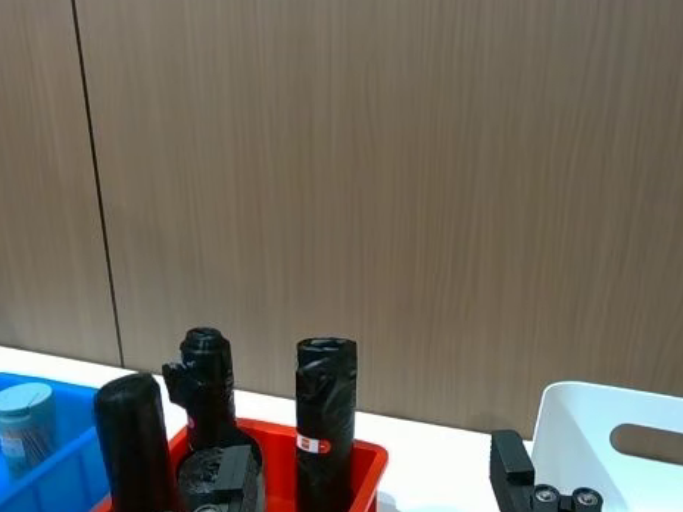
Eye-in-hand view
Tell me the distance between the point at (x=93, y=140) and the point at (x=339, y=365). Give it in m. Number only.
0.432
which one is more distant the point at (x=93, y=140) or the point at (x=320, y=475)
point at (x=93, y=140)
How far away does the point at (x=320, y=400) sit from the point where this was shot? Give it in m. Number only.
0.420
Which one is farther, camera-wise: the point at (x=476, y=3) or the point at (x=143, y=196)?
point at (x=143, y=196)
